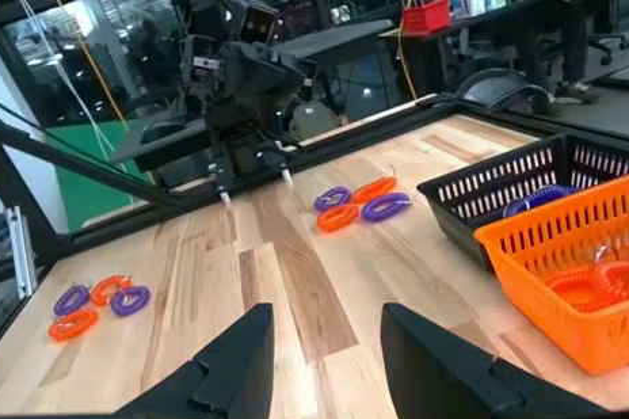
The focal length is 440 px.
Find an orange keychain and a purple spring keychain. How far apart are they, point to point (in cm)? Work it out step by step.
Orange keychain: pixel (336, 217), depth ~ 53.2 cm
Purple spring keychain: pixel (391, 202), depth ~ 52.1 cm
Difference in the image plane ~ 6.5 cm
Depth difference = 53.2 - 52.1 = 1.1 cm
Total distance = sqrt(difference in the image plane**2 + depth difference**2) = sqrt(6.5**2 + 1.1**2) = 6.6 cm
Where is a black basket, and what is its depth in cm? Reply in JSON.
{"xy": [565, 160], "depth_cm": 41.4}
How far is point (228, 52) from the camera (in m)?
0.51
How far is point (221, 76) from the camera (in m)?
0.52
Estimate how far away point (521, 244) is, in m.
0.32
